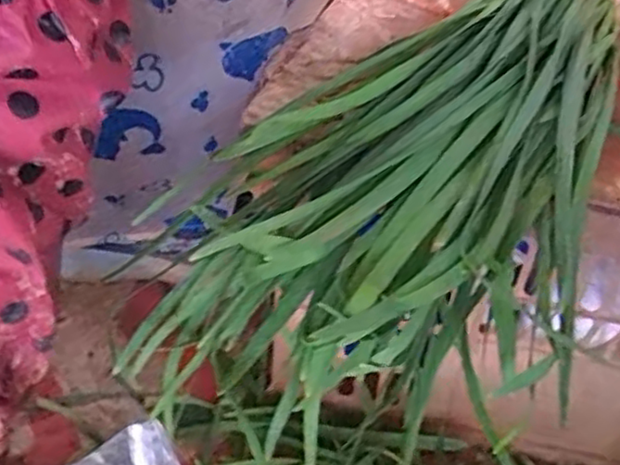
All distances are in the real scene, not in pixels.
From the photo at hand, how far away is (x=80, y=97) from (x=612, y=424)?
1.410ft

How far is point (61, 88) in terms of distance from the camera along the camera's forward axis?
0.286m

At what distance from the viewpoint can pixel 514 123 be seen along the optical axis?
0.332 metres

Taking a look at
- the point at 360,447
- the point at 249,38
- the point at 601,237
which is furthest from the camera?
the point at 360,447

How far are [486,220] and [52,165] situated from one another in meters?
0.191

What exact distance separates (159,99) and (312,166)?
114 millimetres

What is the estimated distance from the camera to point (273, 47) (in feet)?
1.407

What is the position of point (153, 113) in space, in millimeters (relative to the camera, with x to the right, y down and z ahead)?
(-95, -73, 422)

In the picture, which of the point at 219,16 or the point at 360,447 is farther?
the point at 360,447

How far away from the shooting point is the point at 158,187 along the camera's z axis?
494mm

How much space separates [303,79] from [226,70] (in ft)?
0.155

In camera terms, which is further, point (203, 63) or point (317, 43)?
point (317, 43)

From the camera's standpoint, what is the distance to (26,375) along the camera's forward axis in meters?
0.324

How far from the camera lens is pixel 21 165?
289 millimetres

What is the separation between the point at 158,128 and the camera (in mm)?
432

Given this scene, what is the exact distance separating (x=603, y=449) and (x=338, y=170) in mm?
333

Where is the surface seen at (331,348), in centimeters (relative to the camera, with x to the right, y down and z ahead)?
(0.9, 4.7, 28.2)

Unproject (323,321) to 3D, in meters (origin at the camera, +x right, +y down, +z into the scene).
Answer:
(0.006, 0.038, 0.292)

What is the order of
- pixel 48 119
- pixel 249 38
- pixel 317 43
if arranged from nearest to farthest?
1. pixel 48 119
2. pixel 249 38
3. pixel 317 43

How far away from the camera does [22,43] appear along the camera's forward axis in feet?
0.814

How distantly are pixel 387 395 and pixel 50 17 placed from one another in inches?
15.10

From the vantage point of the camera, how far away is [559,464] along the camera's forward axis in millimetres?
533

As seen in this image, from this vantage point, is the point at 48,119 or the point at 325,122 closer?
the point at 48,119
